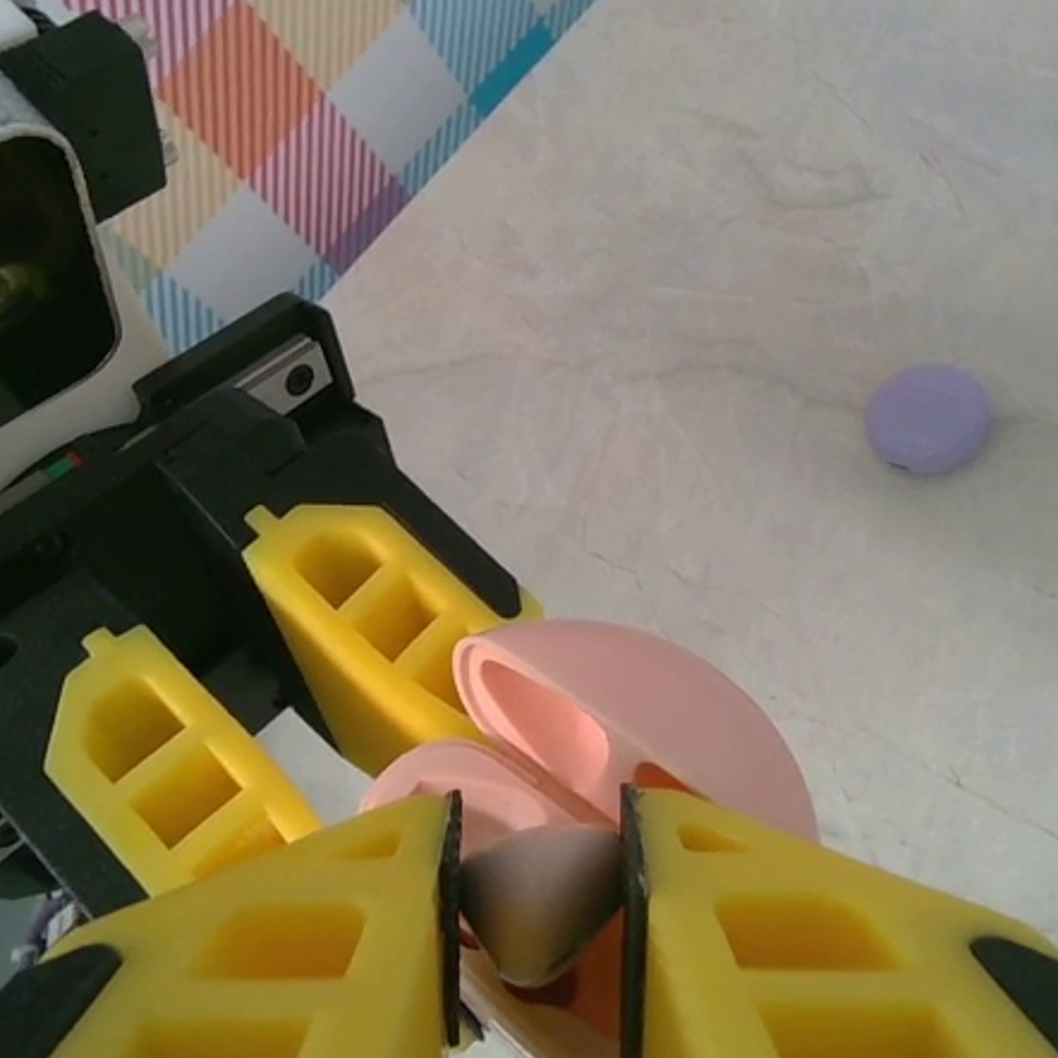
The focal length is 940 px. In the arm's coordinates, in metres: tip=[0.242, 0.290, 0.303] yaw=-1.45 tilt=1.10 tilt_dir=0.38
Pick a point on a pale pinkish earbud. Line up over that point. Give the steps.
Pale pinkish earbud: pixel (549, 917)
Spot straight below the gripper: (537, 843)
Error right in the image ≈ 0.003 m
Error up in the image ≈ -0.007 m
Image right, in the arm's axes = (cos(yaw), sin(yaw)) = (cos(-1.45), sin(-1.45)) = (0.121, -0.993)
Image up, in the arm's axes = (-sin(yaw), cos(yaw)) = (0.993, 0.121)
Move = error right · image right + error up · image up = 0.003 · (0.121, -0.993) + (-0.007) · (0.993, 0.121) = (-0.007, -0.004) m
Target = tip + move = (0.242, 0.290) + (-0.007, -0.004) = (0.235, 0.286) m
Distance to move = √((-0.007)² + (-0.004)²) = 0.008 m
Lined up to begin with (within 0.02 m)? 0.008 < 0.02, so yes
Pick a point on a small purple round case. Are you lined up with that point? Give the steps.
Small purple round case: pixel (932, 420)
Spot straight below the gripper: (537, 843)
Error right in the image ≈ 0.050 m
Error up in the image ≈ 0.216 m
Image right, in the arm's axes = (cos(yaw), sin(yaw)) = (cos(-1.45), sin(-1.45)) = (0.121, -0.993)
Image up, in the arm's axes = (-sin(yaw), cos(yaw)) = (0.993, 0.121)
Move = error right · image right + error up · image up = 0.050 · (0.121, -0.993) + 0.216 · (0.993, 0.121) = (0.221, -0.024) m
Target = tip + move = (0.242, 0.290) + (0.221, -0.024) = (0.463, 0.266) m
Distance to move = √(0.221² + (-0.024)²) = 0.222 m
Lined up (within 0.02 m)? 0.222 ≥ 0.02, so no
